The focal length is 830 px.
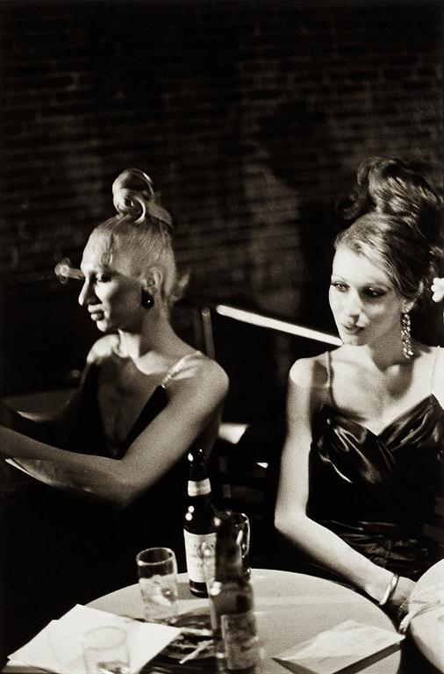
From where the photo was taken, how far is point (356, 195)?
2.35 metres

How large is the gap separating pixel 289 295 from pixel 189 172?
0.47 meters

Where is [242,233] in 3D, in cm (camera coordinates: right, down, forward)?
(6, -31, 248)

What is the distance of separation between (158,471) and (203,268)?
63cm

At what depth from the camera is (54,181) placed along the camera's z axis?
2.43 meters

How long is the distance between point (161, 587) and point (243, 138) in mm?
1285

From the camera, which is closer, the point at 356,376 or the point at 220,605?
the point at 220,605

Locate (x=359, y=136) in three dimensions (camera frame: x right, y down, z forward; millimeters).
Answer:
(395, -577, 2393)

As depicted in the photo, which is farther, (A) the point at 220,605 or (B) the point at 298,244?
(B) the point at 298,244

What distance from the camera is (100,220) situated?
2469 mm

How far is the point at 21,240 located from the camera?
8.04ft

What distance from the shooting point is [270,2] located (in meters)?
2.38

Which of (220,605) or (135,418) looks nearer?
(220,605)

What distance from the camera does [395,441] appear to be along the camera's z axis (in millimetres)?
2338

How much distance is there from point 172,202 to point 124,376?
0.55 meters

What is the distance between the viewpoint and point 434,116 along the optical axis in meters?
2.43

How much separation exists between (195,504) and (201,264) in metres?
0.71

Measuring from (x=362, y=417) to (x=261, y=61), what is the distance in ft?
3.49

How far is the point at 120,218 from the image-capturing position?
247 centimetres

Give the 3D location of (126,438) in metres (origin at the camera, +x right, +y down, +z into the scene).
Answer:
(-0.29, 0.31, 2.53)

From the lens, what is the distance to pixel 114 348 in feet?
8.36
